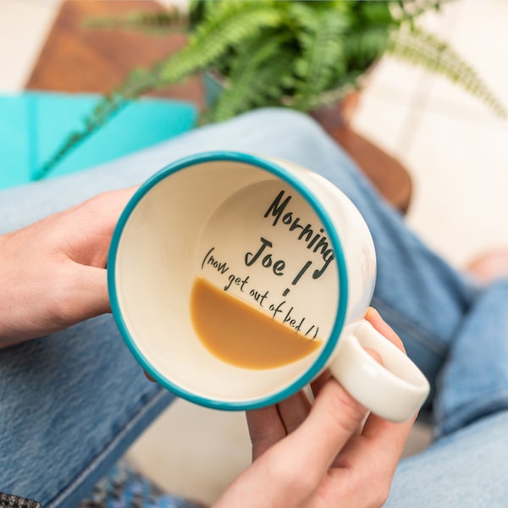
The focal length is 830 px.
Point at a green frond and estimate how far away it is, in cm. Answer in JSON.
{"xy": [101, 116], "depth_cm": 55.2}
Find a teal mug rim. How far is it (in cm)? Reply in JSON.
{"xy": [339, 262], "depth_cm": 27.8}
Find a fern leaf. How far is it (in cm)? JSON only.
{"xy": [443, 64], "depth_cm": 55.8}
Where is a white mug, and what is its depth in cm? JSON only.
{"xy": [257, 268], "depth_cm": 33.2}
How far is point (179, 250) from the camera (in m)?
0.345
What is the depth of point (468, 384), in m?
0.509
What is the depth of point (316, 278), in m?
0.320
